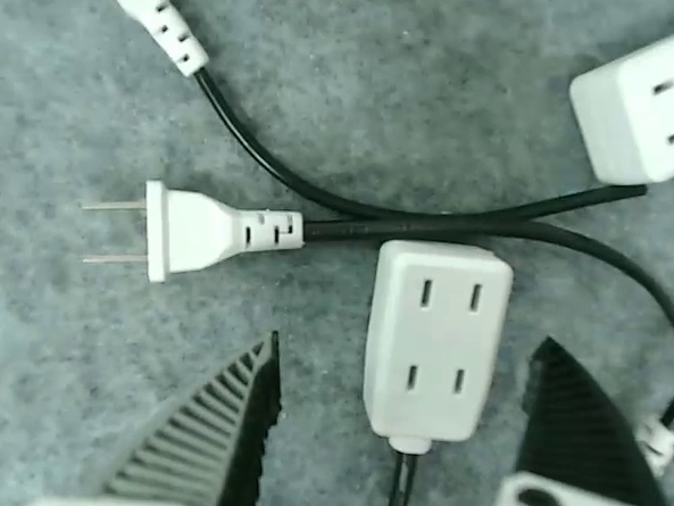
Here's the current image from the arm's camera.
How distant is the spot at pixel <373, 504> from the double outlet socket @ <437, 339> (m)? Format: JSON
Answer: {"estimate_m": 0.073}
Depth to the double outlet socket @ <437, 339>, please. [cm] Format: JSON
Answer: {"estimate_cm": 12.1}
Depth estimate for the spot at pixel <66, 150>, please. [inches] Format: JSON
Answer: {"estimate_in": 4.9}
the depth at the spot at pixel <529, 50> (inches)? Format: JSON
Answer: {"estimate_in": 4.9}
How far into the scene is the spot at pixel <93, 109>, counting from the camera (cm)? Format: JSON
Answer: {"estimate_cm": 12.1}
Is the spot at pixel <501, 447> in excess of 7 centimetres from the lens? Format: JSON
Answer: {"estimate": true}
